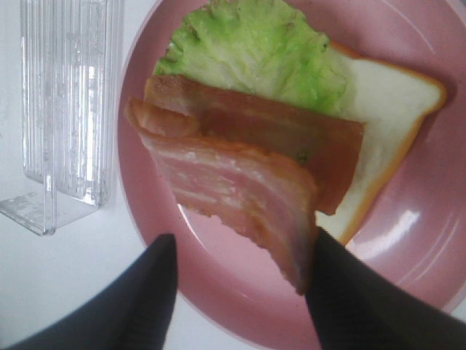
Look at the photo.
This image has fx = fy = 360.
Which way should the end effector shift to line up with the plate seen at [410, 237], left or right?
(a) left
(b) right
b

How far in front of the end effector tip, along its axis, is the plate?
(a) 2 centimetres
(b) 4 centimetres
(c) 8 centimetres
b

